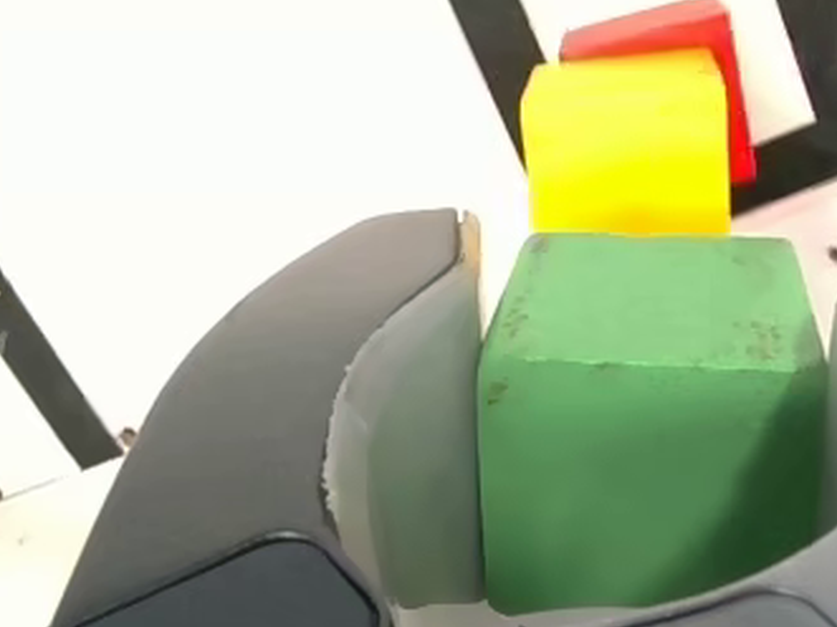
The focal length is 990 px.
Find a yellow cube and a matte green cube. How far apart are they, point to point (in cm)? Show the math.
Yellow cube: at (625, 147), depth ≈ 19.0 cm
Matte green cube: at (648, 496), depth ≈ 10.9 cm
Gap across the image ≈ 5.3 cm
Depth gap = 19.0 - 10.9 = 8.1 cm
Distance = √(gap across the image² + depth gap²) = √(5.3² + 8.1²) = 9.7 cm
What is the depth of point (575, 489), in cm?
11.1
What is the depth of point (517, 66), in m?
0.271
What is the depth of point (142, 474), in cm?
8.3
